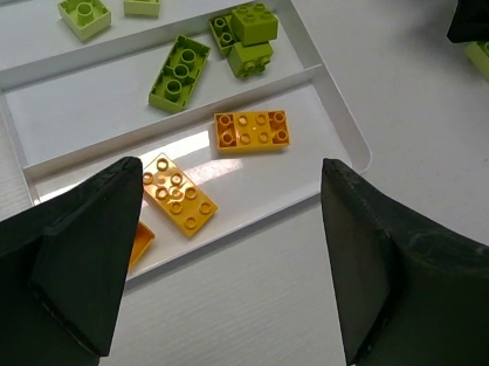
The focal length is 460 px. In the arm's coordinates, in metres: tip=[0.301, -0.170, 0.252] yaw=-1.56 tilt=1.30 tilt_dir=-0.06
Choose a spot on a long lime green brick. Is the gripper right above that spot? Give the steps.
Long lime green brick: pixel (180, 71)
Spot straight below the gripper: (165, 254)
Error right in the picture ≈ 0.001 m
Error up in the picture ≈ 0.153 m
Picture right, in the arm's axes = (cos(yaw), sin(yaw)) = (cos(-1.56), sin(-1.56)) = (0.011, -1.000)
Picture up, in the arm's axes = (-sin(yaw), cos(yaw)) = (1.000, 0.011)
Move = error right × picture right + error up × picture up = 0.001 × (0.011, -1.000) + 0.153 × (1.000, 0.011) = (0.153, 0.001) m
Target = tip + move = (0.301, -0.170) + (0.153, 0.001) = (0.454, -0.169) m
Distance to move = √(0.153² + 0.001²) = 0.153 m
Lined up (within 0.02 m)? 0.153 ≥ 0.02, so no
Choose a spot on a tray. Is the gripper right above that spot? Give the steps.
Tray: pixel (76, 111)
Spot straight below the gripper: (165, 254)
Error right in the picture ≈ -0.082 m
Error up in the picture ≈ 0.112 m
Picture right, in the arm's axes = (cos(yaw), sin(yaw)) = (cos(-1.56), sin(-1.56)) = (0.011, -1.000)
Picture up, in the arm's axes = (-sin(yaw), cos(yaw)) = (1.000, 0.011)
Move = error right × picture right + error up × picture up = -0.082 × (0.011, -1.000) + 0.112 × (1.000, 0.011) = (0.111, 0.083) m
Target = tip + move = (0.301, -0.170) + (0.111, 0.083) = (0.412, -0.087) m
Distance to move = √(0.111² + 0.083²) = 0.139 m
Lined up (within 0.02 m)? 0.139 ≥ 0.02, so no
